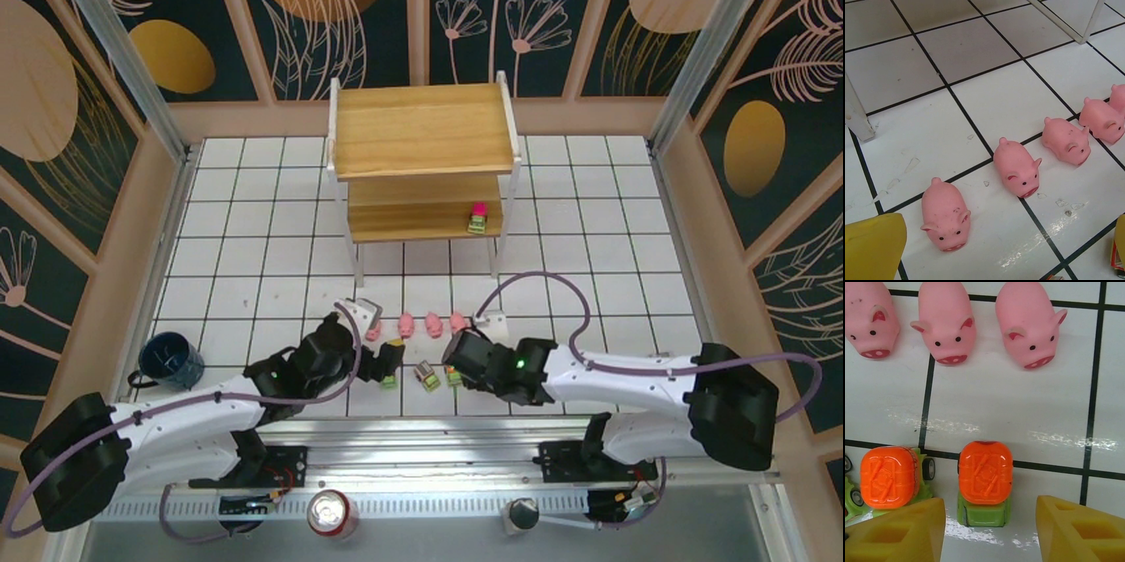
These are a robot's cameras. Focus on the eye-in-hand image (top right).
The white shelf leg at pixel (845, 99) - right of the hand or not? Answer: No
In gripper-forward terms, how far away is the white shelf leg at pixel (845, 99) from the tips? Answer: Still 89 mm.
